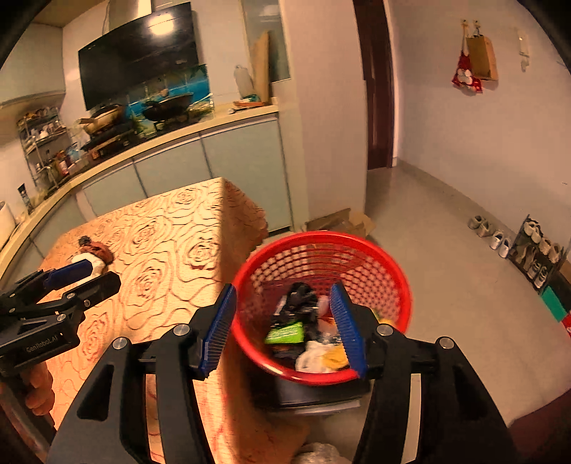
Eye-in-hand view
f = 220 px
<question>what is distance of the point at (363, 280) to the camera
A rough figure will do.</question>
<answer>30 centimetres</answer>
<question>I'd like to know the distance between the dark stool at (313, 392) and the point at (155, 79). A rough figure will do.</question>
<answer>175 centimetres</answer>
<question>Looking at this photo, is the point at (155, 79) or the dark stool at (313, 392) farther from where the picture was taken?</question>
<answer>The point at (155, 79)</answer>
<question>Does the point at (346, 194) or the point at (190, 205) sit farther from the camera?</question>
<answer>The point at (346, 194)</answer>
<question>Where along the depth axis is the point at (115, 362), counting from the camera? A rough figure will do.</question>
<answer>5 centimetres</answer>
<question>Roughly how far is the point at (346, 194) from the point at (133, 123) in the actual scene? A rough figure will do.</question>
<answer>148 centimetres</answer>
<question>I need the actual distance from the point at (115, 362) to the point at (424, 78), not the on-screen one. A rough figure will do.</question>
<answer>221 centimetres</answer>
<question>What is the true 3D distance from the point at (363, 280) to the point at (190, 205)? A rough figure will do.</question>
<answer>36 centimetres</answer>
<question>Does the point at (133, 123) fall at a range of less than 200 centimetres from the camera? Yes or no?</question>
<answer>Yes</answer>
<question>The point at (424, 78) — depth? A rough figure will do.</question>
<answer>122 centimetres</answer>
